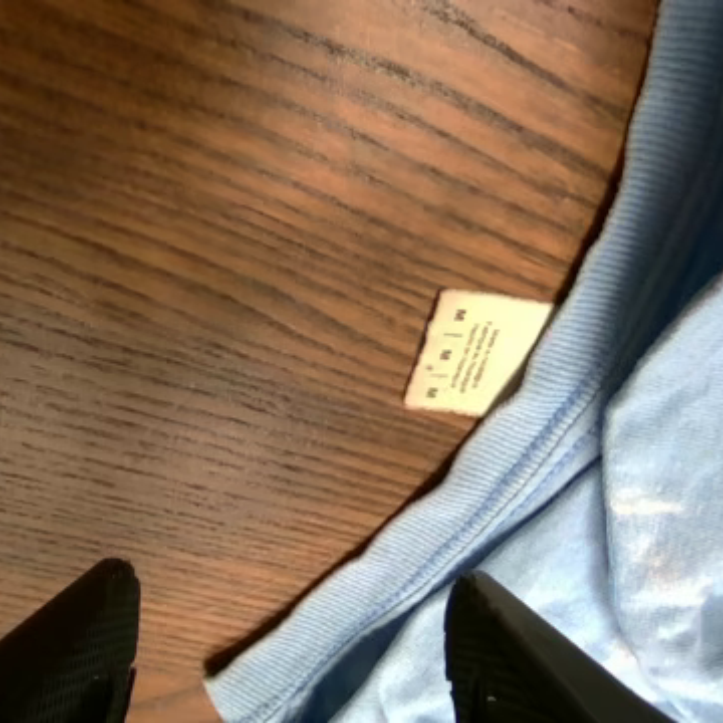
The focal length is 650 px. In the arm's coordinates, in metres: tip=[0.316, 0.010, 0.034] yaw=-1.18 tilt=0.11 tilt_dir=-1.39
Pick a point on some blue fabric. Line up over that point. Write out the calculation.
Blue fabric: at (689, 493)
Going straight down, the gripper lands at: (269, 430)
Error right in the picture ≈ 0.100 m
Error up in the picture ≈ -0.024 m
Picture right, in the arm's axes = (cos(yaw), sin(yaw)) = (cos(-1.18), sin(-1.18)) = (0.381, -0.925)
Picture up, in the arm's axes = (-sin(yaw), cos(yaw)) = (0.925, 0.381)
Move = error right · picture right + error up · picture up = 0.100 · (0.381, -0.925) + (-0.024) · (0.925, 0.381) = (0.016, -0.102) m
Target = tip + move = (0.316, 0.010) + (0.016, -0.102) = (0.332, -0.092) m
Distance to move = √(0.016² + (-0.102)²) = 0.103 m
Lined up before the move (within 0.02 m)? 0.103 ≥ 0.02, so no
